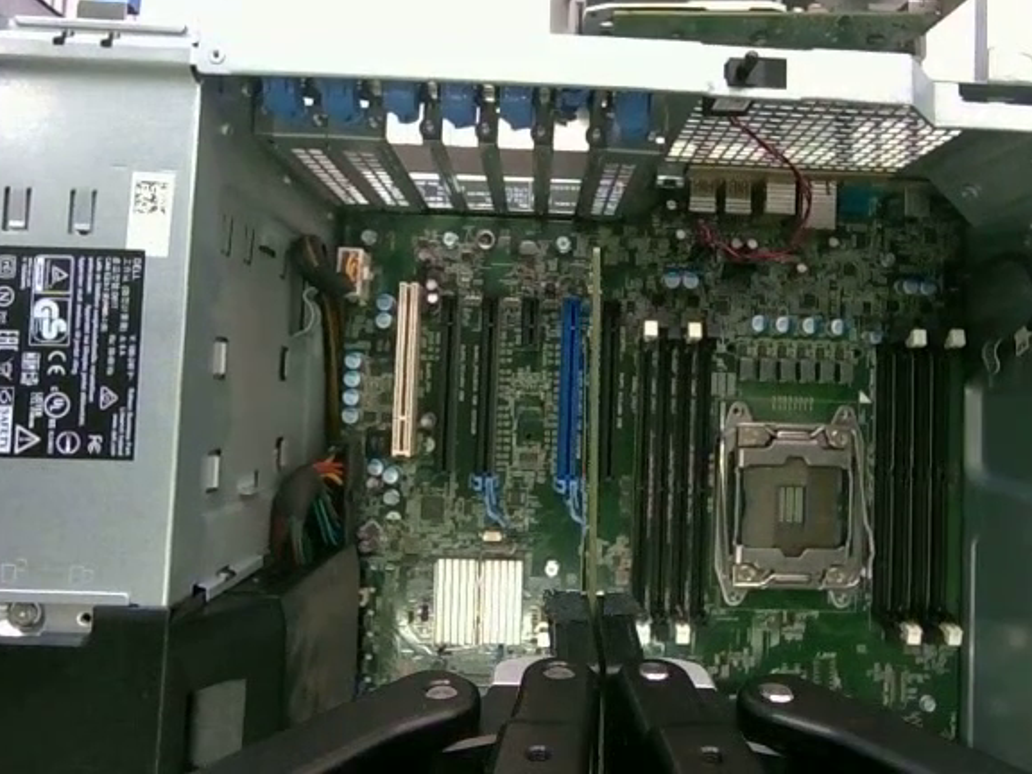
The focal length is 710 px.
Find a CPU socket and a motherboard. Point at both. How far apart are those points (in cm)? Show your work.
CPU socket: at (791, 515), depth ~ 35.8 cm
Motherboard: at (687, 416), depth ~ 36.0 cm
Gap across the image ~ 7.3 cm
Depth gap = 36.0 - 35.8 = 0.2 cm
Straight-line distance = sqrt(gap across the image**2 + depth gap**2) = sqrt(7.3**2 + 0.2**2) = 7.3 cm
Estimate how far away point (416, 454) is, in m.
0.357
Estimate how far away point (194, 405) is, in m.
0.223
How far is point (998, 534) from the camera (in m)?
0.338
